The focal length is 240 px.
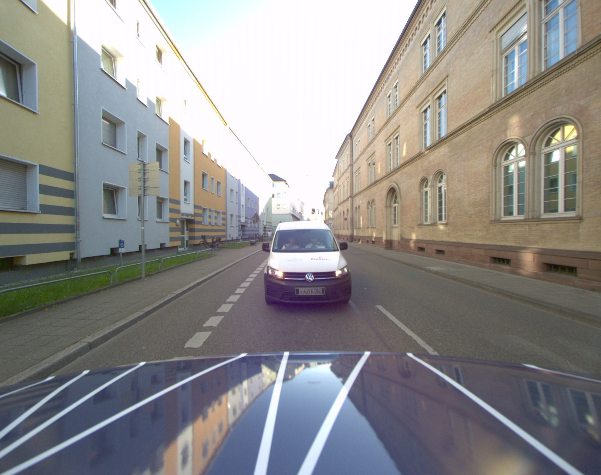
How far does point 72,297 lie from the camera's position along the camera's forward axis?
5106 mm

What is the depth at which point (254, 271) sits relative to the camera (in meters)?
9.68

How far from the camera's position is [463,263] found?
10.6 m

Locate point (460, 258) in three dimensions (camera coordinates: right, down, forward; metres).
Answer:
(6.87, 0.92, 10.84)

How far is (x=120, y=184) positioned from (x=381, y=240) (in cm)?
1836

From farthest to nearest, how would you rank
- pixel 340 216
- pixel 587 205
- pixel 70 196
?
pixel 340 216, pixel 70 196, pixel 587 205

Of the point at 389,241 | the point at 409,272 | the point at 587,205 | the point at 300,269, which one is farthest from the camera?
the point at 389,241

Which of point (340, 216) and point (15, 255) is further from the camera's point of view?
point (340, 216)

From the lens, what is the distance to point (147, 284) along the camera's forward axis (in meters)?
6.88

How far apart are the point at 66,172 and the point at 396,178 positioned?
17.9m

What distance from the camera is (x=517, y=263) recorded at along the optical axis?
8100 millimetres

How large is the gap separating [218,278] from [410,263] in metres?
9.22

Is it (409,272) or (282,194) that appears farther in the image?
(282,194)

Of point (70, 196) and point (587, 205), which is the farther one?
point (70, 196)

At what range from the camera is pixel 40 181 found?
20.7 ft

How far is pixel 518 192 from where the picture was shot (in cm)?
836

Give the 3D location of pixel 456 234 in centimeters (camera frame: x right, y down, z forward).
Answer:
(693, -14, 1115)

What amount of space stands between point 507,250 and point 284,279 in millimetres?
8392

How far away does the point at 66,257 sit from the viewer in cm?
715

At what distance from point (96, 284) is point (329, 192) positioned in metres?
62.1

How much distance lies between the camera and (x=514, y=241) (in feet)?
27.2

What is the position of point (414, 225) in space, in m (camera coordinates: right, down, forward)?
(6.91, -0.77, 15.04)

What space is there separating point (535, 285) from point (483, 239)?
256cm
